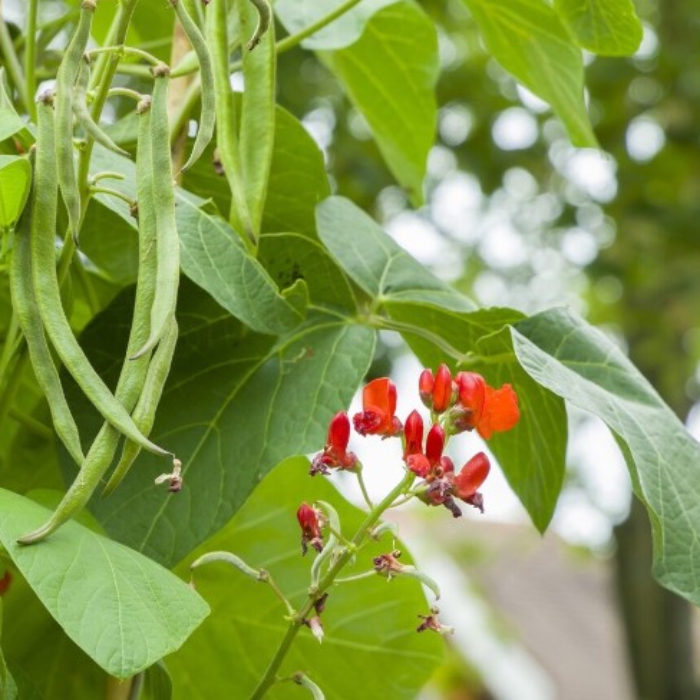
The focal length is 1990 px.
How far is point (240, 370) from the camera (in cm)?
122.6
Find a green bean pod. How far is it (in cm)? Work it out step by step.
Location: (52, 286)
Edges: (38, 105), (132, 441)
Span in pixels = sqrt((132 - 38)^2 + (441 - 105)^2) = 349 px
Real span ≈ 17.9 cm
Distance = focal length * real span / span in pixels = 1990 * 17.9 / 349 = 102.1 cm
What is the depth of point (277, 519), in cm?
131.0
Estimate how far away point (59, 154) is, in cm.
101.4
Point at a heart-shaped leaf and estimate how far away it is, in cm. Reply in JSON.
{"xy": [98, 588], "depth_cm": 99.9}
